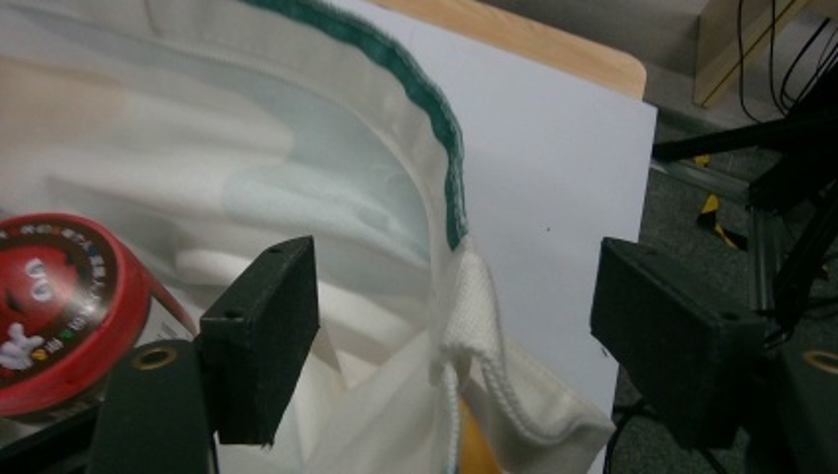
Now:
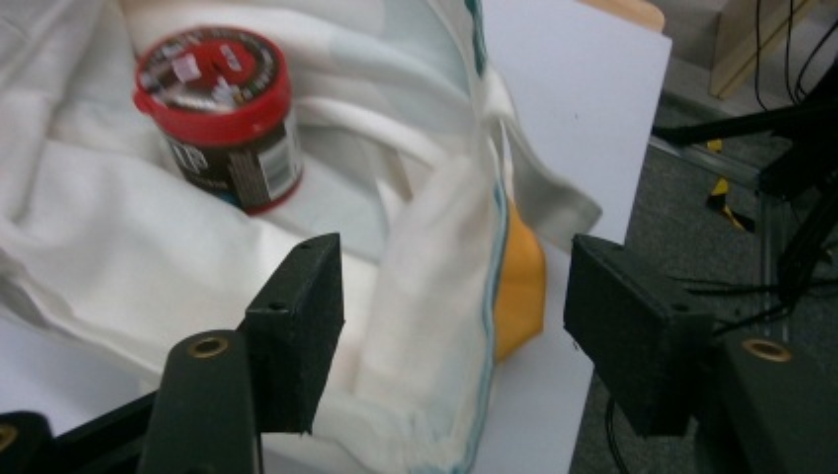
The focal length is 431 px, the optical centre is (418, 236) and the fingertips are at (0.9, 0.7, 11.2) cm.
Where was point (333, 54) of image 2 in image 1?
[227, 211]
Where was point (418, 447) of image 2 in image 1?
out of view
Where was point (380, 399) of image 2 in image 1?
out of view
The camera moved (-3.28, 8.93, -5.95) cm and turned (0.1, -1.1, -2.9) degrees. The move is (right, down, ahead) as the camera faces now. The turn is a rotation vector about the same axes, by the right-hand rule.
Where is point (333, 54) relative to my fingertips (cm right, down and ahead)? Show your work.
Match in image 1: (227, 211)
Lens distortion: small
With the camera's turn undone = (227, 211) rotated by (-0.1, 1.1, 2.9) degrees = (238, 203)
Disparity in y = 203 - 54 = 149 px
Pixels from centre = 203 - 236 = -33 px
Depth = (focal length × move down - pixels from centre × move ahead) / disparity = (431 × 8.93 - (-33) × (-5.95)) / 149 = (3848.83 - 196.35) / 149 = 3652.48 / 149 = 24.5 cm
Right of the camera = (x - centre x) × depth / focal length = (333 - 418) × 24.5 / 431 = -4.8 cm
Down from the camera = (y - centre y) × depth / focal length = (54 - 236) × 24.5 / 431 = -10.3 cm
From the fingertips = (right, down, depth) - fingertips = (-4.8, -10.3, 24.5) - (0.9, 0.7, 11.2) = (-5.7, -11.0, 13.3) cm
Would the fingertips close on that exact spot? no
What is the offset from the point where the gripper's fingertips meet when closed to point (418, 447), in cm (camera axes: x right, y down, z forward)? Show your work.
Match in image 1: out of view, so can't triangulate
Depth ≈ 15.6 cm
Right of the camera = (x - centre x) × depth / focal length = (418 - 418) × 15.6 / 431 = 0.0 cm
Down from the camera = (y - centre y) × depth / focal length = (447 - 236) × 15.6 / 431 = 7.6 cm
From the fingertips = (right, down, depth) - fingertips = (0.0, 7.6, 15.6) - (0.9, 0.7, 11.2) = (-0.9, 6.9, 4.4) cm
Would the fingertips close on that exact spot? no
